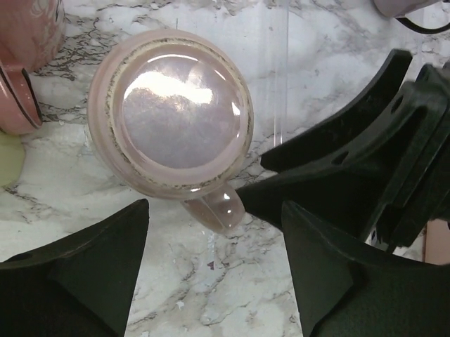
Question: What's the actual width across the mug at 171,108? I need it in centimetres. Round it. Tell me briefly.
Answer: Looks like 8 centimetres.

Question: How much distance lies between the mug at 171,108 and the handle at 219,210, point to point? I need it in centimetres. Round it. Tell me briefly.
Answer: The distance is about 7 centimetres.

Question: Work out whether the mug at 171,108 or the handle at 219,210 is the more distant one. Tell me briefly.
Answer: Looks like the handle.

